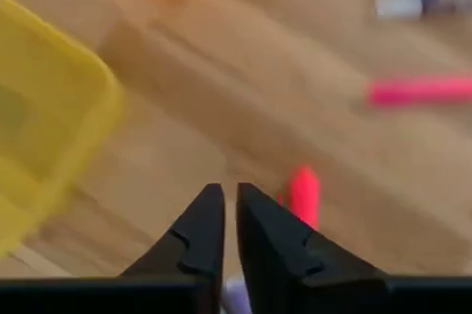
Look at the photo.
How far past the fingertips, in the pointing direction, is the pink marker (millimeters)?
It's 144 millimetres.

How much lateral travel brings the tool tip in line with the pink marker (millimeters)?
Should be 144 millimetres to the right.

